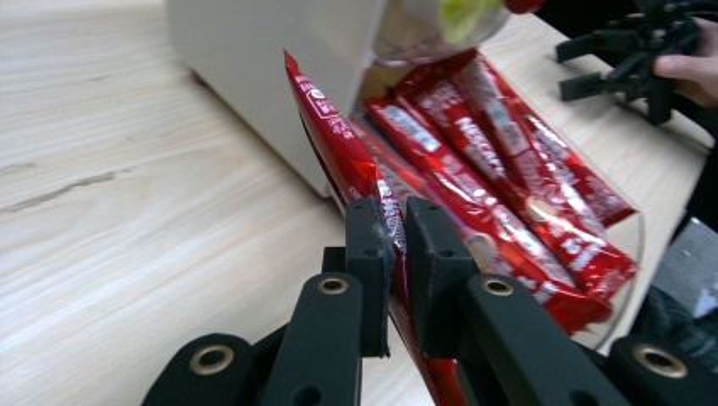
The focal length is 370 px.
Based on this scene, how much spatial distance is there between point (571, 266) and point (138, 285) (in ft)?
0.677

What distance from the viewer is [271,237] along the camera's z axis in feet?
0.677

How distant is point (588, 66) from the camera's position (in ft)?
1.581

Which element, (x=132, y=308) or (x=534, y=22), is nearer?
(x=132, y=308)

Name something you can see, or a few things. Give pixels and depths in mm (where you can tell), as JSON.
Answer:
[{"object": "clear tray", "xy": [632, 279]}, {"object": "single red sachet", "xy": [339, 144], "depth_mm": 108}]

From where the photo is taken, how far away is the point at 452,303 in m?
0.077

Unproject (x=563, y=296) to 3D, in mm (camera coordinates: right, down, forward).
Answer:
(85, 39, 152)

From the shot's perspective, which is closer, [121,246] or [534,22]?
[121,246]

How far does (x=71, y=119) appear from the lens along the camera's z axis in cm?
21.5

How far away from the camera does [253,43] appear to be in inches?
7.27

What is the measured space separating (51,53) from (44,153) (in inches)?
3.57

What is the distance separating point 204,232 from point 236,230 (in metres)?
0.016

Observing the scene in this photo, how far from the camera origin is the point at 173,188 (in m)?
0.207

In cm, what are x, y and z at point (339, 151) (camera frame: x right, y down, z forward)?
(-0.6, -1.5, 10.7)

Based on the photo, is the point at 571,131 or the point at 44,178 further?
the point at 571,131

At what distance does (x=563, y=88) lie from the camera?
398 millimetres

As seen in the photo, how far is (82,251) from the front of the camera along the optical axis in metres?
0.174

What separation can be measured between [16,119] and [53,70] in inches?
1.88
